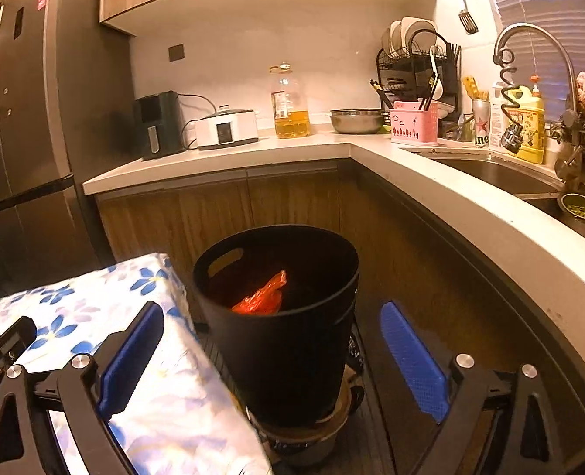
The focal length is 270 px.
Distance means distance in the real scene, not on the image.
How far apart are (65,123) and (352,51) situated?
1.353m

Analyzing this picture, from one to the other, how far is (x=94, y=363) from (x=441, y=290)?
448 millimetres

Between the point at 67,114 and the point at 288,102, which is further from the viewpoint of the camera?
the point at 288,102

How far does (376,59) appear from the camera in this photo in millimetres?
1144

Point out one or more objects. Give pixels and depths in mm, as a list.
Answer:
- cabinets [229,207]: 878 mm
- black bin [282,321]: 257 mm
- cloth-covered table [168,382]: 259 mm
- sink [495,172]: 635 mm
- bag [262,299]: 393 mm

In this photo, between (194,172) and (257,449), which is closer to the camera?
(257,449)

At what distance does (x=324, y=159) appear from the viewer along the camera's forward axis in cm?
81.3

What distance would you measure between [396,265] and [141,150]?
3.661ft

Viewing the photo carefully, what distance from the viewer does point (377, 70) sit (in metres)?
1.164

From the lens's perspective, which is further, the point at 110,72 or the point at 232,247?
the point at 110,72

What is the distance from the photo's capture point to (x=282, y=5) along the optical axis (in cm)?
100.1

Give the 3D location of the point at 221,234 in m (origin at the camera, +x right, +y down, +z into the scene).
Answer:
(-0.246, -0.012, 0.915)

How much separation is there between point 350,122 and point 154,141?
2.806 feet

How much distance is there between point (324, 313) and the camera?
0.275 meters

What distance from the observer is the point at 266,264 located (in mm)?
470

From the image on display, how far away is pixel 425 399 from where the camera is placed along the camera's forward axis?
0.073 m

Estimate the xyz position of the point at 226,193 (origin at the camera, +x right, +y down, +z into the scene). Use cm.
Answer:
(-21.6, -14.6, 85.6)

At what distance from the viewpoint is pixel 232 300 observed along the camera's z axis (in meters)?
0.441
